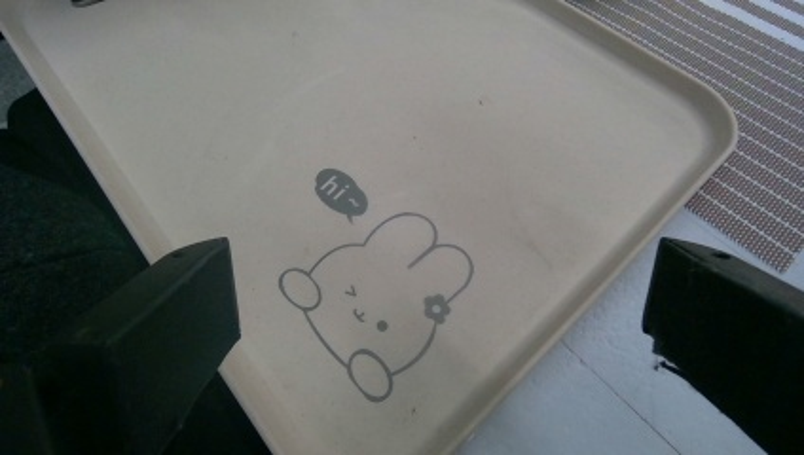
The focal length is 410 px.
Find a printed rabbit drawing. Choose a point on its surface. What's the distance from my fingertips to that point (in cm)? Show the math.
Where the fingertips would meet: pixel (433, 251), depth ≈ 11.2 cm
Printed rabbit drawing: pixel (380, 304), depth ≈ 17.4 cm
Forward = object depth - fingertip depth = 17.4 - 11.2 = 6.2 cm
Right of the fingertips ≈ -1.8 cm
Down from the fingertips ≈ 2.6 cm
Distance = √(forward² + right² + down²) = √(6.2² + (-1.8)² + 2.6²) = 7.0 cm
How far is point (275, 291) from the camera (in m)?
0.18
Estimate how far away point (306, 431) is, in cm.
15.2
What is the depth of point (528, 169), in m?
0.21
